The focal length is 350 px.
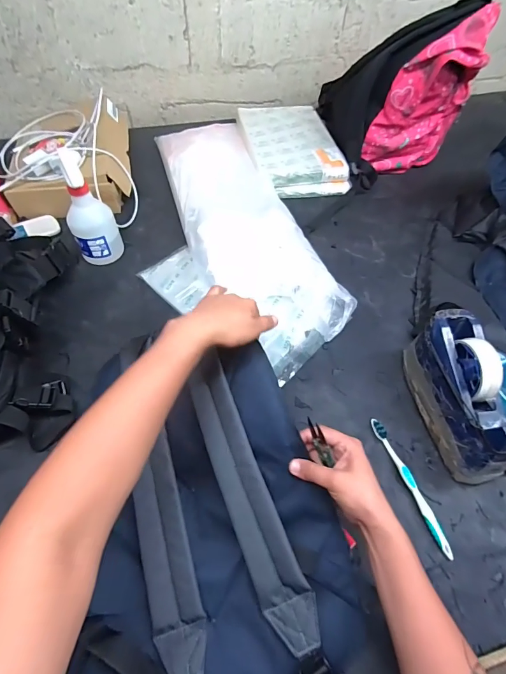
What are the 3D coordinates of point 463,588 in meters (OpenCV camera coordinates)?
(0.241, 0.288, 0.407)

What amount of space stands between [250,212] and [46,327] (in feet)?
1.379

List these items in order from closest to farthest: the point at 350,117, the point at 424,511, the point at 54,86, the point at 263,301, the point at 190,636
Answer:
the point at 190,636 < the point at 424,511 < the point at 263,301 < the point at 350,117 < the point at 54,86

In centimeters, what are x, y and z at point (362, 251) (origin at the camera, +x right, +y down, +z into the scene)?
(22.6, -17.7, 73.1)

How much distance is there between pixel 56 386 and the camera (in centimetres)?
50.7

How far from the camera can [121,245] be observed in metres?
0.691

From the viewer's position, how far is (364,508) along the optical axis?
0.361 meters

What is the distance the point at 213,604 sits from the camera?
39.0 centimetres

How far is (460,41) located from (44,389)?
0.878 m

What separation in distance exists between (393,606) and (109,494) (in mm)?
290

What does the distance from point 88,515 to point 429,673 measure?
1.051 feet

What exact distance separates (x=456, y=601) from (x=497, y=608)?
0.043m

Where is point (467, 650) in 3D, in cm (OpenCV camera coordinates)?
(18.8, 27.5, 31.1)

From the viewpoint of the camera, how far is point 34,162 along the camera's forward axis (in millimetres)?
678

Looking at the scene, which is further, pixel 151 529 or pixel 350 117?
pixel 350 117

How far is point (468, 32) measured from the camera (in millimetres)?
614

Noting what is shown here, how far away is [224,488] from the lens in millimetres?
408

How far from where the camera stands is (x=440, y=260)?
2.290ft

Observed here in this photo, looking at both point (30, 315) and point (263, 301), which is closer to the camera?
point (30, 315)

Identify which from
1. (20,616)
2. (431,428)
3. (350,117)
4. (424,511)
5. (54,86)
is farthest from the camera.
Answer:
(54,86)

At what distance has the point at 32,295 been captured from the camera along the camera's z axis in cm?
60.4

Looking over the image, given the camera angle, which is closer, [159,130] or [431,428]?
[431,428]

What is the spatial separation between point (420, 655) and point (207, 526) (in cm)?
23.7
